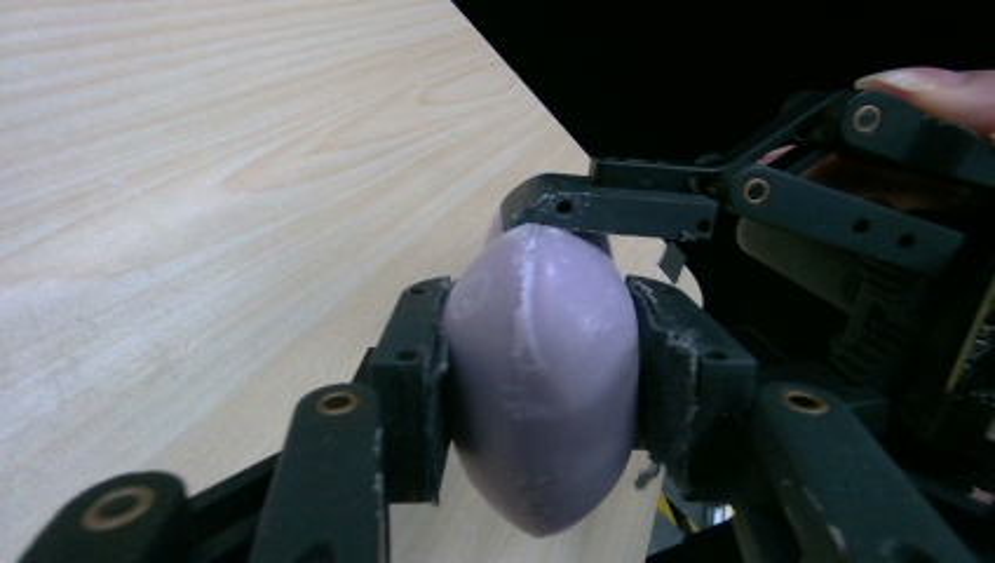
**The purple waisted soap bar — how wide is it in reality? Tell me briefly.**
Around 2.8 centimeters across.

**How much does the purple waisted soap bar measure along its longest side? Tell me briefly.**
Roughly 4.9 centimeters.

